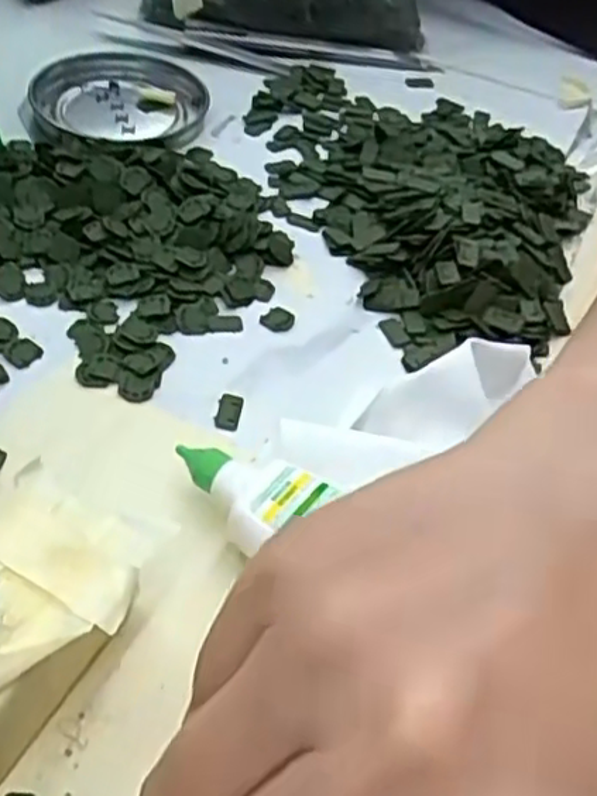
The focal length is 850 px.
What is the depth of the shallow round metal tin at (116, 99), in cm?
39.0
